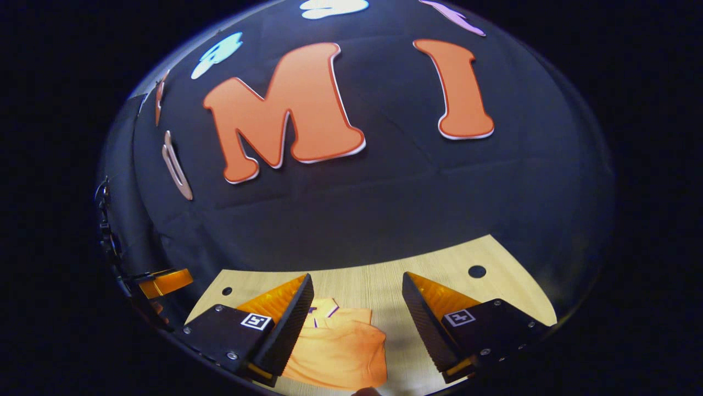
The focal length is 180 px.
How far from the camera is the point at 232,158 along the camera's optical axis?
33.2 cm

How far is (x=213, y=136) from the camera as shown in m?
0.302

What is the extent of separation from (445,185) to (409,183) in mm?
90

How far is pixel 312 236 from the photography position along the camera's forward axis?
0.458m

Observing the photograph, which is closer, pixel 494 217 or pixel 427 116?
pixel 427 116

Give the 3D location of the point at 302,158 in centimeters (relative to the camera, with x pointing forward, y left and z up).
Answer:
(33.6, 10.0, 10.2)

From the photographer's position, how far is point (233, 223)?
44.6cm

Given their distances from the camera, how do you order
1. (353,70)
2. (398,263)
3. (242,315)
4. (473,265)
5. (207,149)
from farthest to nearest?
(398,263)
(473,265)
(207,149)
(353,70)
(242,315)

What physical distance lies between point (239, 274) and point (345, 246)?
0.501 metres

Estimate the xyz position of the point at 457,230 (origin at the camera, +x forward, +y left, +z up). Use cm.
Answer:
(44.3, -30.8, -9.0)

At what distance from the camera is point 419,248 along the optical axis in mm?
483

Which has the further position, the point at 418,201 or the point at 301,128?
the point at 418,201

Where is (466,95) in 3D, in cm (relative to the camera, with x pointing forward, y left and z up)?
(24.7, -24.3, 25.9)

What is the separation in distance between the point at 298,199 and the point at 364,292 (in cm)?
32.3

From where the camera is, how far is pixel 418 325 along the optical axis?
0.278ft

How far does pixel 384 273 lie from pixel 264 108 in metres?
0.561

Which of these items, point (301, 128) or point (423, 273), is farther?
point (423, 273)

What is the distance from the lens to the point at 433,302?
86 mm

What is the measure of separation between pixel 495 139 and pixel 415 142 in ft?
0.721

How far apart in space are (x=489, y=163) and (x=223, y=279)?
1035 millimetres

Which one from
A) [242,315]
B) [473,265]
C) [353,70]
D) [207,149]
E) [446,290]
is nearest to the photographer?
[242,315]

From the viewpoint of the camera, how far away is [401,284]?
1.357ft

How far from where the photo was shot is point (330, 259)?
20.11 inches
